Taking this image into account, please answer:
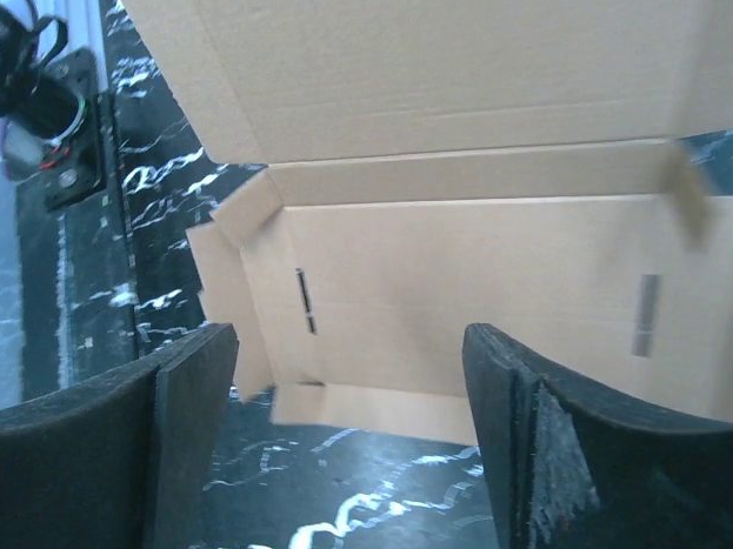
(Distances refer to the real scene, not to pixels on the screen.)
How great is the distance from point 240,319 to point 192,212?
163 millimetres

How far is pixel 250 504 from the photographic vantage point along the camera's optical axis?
32.1cm

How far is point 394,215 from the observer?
25.5 cm

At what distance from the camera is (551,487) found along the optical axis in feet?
0.260

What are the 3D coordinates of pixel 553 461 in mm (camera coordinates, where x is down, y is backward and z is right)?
(32, -78, 32)

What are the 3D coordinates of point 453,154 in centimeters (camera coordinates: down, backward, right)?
(-5.6, -21.8, 4.1)

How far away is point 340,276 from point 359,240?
0.093 feet

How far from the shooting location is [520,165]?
212 millimetres

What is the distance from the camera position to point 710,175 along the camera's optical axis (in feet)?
0.982

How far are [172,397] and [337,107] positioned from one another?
0.157 meters

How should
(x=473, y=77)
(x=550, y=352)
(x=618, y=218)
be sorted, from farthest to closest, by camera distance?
1. (x=550, y=352)
2. (x=618, y=218)
3. (x=473, y=77)

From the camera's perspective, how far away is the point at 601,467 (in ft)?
0.205

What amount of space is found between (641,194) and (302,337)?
214 mm

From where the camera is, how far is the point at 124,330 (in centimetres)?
40.0

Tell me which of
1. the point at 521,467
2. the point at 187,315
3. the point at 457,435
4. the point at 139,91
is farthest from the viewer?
the point at 139,91

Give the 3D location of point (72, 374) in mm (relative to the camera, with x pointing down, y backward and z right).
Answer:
(87, -401, -257)

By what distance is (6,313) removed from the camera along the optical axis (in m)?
0.445

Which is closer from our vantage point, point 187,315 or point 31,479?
point 31,479

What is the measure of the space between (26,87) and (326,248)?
0.361 m

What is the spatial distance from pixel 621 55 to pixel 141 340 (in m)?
0.385

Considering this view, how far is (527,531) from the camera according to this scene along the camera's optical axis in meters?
0.092

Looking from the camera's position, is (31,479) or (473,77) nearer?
(31,479)

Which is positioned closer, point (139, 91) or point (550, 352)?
point (550, 352)
